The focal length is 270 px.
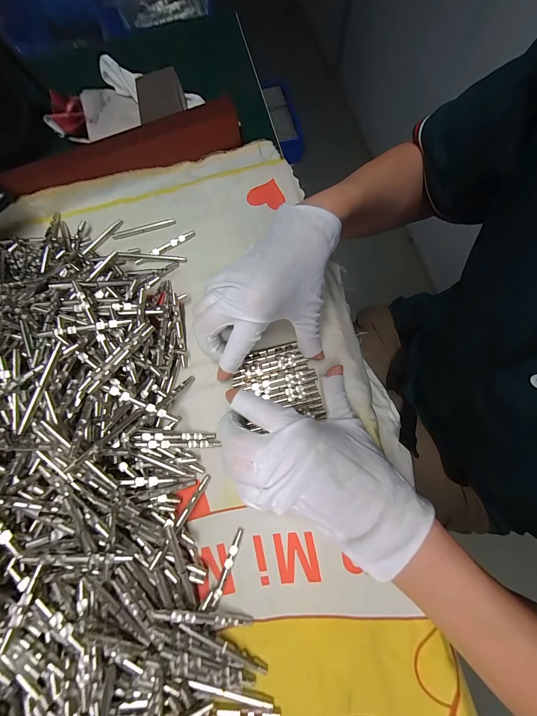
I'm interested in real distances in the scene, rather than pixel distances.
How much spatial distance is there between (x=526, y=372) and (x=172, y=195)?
1.131 ft

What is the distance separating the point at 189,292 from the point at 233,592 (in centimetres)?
25.4

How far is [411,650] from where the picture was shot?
185 millimetres

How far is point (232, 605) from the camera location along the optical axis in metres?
0.198

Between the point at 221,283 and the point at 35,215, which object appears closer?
the point at 221,283

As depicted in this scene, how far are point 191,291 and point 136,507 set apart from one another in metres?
0.189

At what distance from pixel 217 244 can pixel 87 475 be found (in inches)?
9.17

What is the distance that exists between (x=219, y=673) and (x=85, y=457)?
17.3cm

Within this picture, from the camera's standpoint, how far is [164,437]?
21.8 cm

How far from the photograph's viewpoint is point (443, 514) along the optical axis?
0.341m

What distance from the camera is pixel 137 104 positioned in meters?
0.321

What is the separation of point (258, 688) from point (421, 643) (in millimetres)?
118

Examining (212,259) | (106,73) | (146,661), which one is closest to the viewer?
(146,661)

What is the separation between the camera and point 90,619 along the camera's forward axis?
0.171 metres

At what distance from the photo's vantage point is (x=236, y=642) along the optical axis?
190 millimetres

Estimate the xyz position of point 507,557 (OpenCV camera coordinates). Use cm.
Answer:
(41.8, 35.0, 46.7)

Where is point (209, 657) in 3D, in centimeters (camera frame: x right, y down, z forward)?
(-4.0, 20.3, 18.1)

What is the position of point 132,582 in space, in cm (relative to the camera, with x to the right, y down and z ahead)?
(-9.3, 15.4, 18.3)

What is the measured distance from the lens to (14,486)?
0.174 metres

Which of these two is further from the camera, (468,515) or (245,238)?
(468,515)

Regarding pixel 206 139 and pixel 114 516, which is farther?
pixel 206 139

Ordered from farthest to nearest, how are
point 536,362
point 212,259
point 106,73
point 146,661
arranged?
point 106,73 → point 212,259 → point 146,661 → point 536,362

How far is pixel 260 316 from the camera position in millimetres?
191
